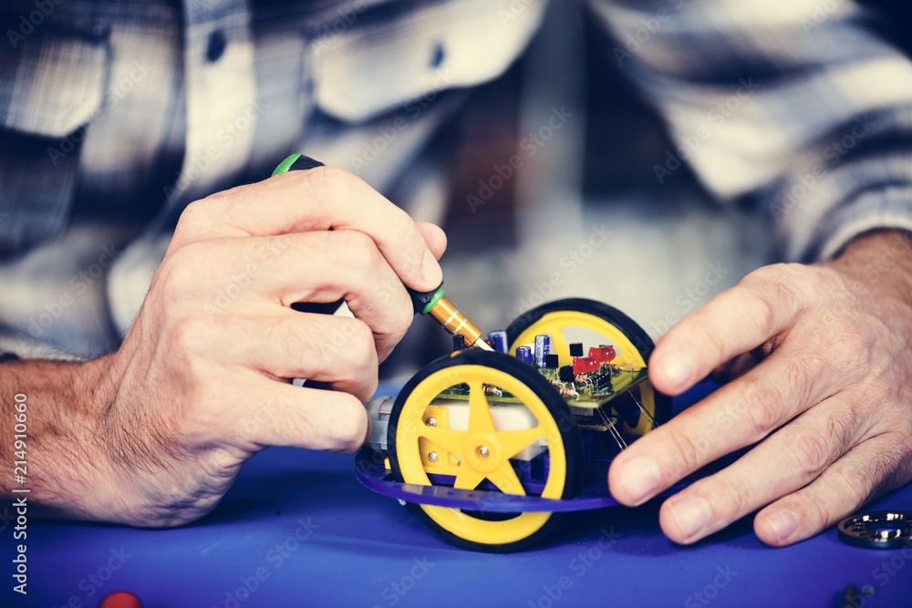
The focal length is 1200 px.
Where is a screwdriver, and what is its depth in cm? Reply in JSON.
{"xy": [419, 298], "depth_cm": 44.2}
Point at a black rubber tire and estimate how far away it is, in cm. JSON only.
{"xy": [606, 316], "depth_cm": 47.1}
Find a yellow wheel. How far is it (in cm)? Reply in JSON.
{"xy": [486, 444], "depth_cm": 40.2}
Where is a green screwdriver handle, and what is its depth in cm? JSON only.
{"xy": [417, 296], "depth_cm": 44.2}
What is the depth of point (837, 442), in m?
0.423
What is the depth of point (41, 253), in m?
0.546
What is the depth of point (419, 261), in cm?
43.2
